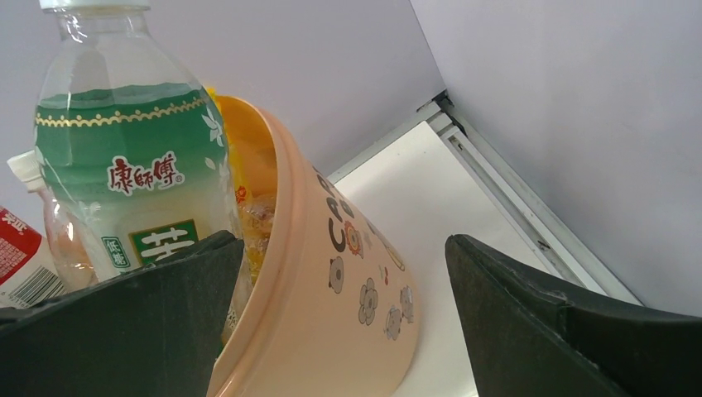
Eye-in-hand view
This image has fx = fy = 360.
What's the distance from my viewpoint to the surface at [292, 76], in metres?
The surface at [292, 76] sits about 0.407 m away.
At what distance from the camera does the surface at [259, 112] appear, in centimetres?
The camera is 21.5 cm from the surface at [259, 112].
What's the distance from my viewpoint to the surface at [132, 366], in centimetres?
That's 7.7 cm.
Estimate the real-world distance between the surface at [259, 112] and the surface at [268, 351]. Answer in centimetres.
roughly 13.3 cm
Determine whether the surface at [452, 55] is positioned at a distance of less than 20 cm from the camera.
No.
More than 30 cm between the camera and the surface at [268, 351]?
No.
